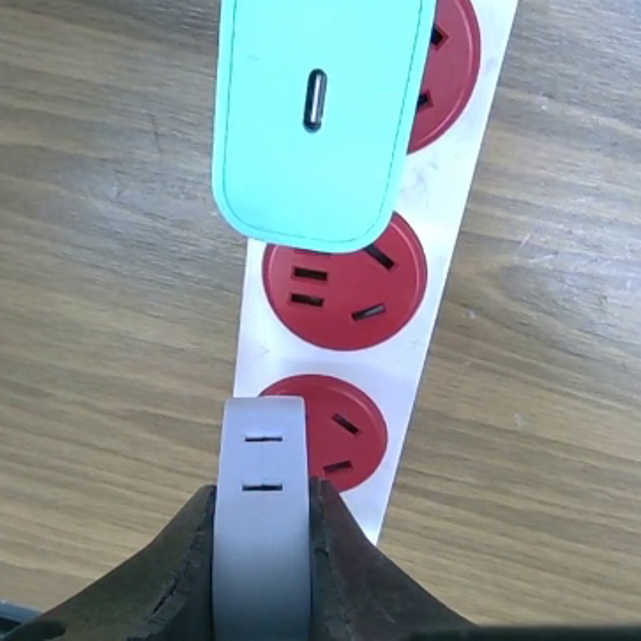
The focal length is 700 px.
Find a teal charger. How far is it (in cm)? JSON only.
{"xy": [322, 59], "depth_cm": 9.4}
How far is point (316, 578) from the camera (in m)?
0.093
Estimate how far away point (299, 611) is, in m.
0.115
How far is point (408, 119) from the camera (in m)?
0.096
